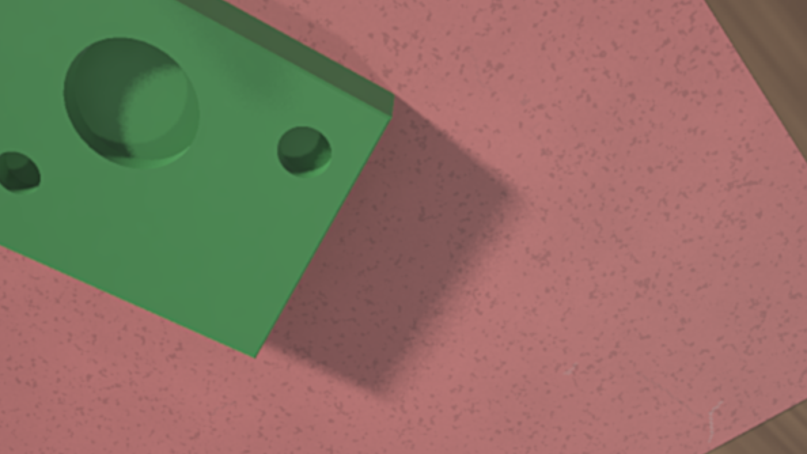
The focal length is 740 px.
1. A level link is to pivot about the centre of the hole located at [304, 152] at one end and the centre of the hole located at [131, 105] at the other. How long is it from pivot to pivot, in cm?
3.3cm.
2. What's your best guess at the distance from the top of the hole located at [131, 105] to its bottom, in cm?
0.5cm.
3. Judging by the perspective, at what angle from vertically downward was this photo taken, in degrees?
26°.
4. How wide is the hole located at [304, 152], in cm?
1.1cm.
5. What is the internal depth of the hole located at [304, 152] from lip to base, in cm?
0.4cm.
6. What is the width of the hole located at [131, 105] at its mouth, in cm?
2.5cm.
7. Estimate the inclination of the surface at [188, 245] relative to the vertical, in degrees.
90°.
